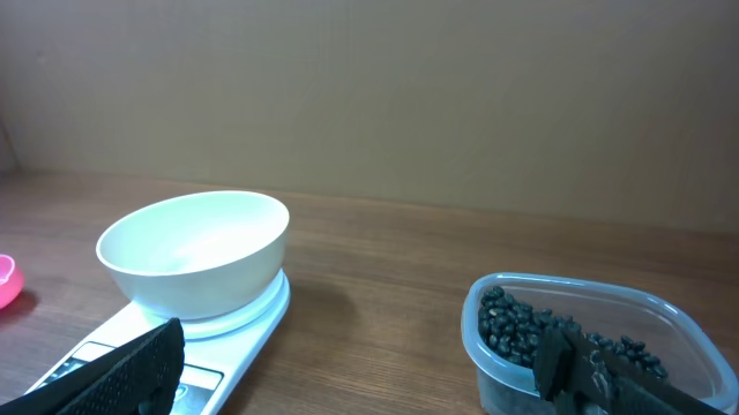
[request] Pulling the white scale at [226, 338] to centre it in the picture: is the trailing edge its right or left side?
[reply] left
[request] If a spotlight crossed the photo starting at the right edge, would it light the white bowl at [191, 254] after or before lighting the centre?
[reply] after
